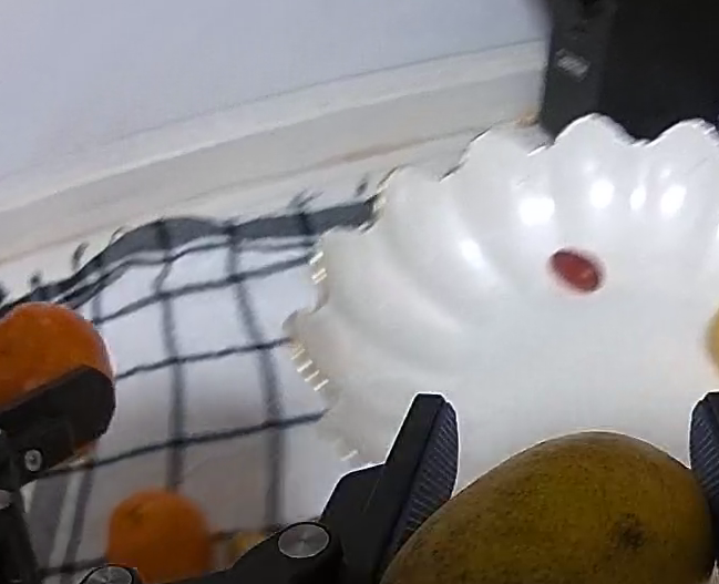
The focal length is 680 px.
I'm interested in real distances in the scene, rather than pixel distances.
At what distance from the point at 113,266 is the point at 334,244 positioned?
0.213m

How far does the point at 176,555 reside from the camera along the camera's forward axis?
0.850 feet

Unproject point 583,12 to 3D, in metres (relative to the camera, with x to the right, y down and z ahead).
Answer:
(0.148, -0.194, 0.427)

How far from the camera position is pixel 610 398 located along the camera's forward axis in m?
0.303

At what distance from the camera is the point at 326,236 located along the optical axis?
13.08 inches

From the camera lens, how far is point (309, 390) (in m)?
0.355

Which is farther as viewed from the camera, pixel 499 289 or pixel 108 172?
pixel 108 172

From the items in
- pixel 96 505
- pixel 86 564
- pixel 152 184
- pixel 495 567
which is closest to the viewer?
pixel 495 567

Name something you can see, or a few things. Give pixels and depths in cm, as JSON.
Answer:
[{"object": "scalloped bowl", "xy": [452, 266], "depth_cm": 37.4}, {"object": "mango", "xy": [546, 582], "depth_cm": 7.3}]

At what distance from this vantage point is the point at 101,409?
6.72 inches

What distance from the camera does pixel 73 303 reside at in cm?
45.4

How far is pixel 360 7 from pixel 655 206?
27.6 centimetres

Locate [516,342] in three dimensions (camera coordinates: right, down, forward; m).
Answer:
(0.080, 0.026, 0.343)

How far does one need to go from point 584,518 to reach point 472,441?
8.84 inches

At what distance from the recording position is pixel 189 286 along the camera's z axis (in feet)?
1.454

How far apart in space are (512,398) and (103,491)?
0.705ft

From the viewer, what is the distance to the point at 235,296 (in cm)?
42.8

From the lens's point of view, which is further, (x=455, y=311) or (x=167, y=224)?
(x=167, y=224)
